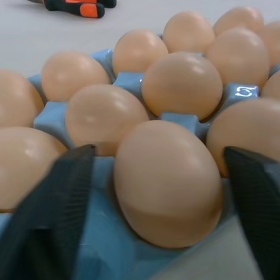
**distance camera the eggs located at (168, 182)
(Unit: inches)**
around 3.2 inches

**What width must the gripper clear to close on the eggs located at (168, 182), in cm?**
around 3.8 centimeters

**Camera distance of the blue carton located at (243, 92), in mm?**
around 133 millimeters

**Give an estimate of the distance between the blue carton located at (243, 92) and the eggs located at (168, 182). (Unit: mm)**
around 79 millimeters

